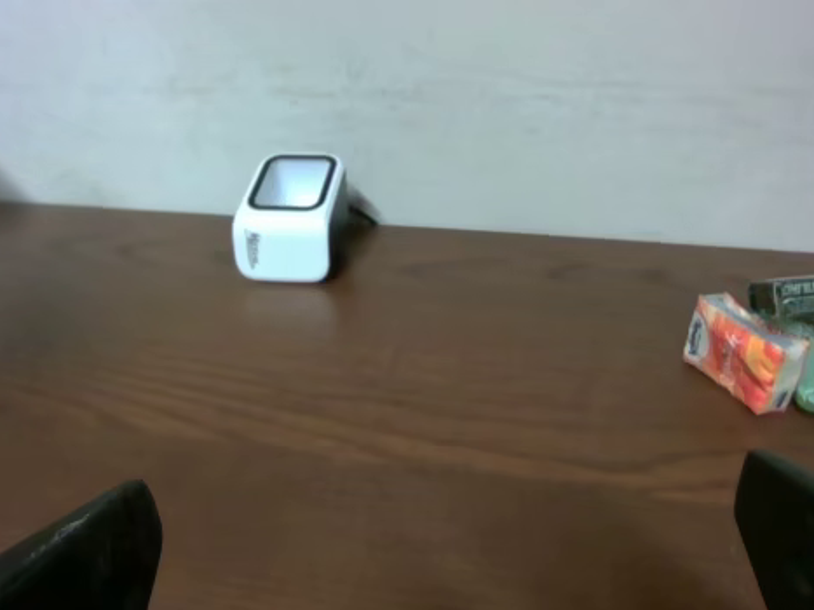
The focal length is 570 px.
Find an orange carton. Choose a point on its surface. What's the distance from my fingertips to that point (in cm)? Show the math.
Where the fingertips would meet: at (431, 519), depth ≈ 9.5 cm
Orange carton: at (753, 358), depth ≈ 34.8 cm
Ahead = object depth − fingertip depth = 34.8 − 9.5 = 25.3 cm
Right of the fingertips ≈ 19.9 cm
Down from the fingertips ≈ -0.6 cm
Straight-line distance = √(ahead² + right² + down²) = √(25.3² + 19.9² + (-0.6)²) = 32.2 cm
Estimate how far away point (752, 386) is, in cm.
35.4
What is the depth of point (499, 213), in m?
0.610
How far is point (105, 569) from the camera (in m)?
0.076
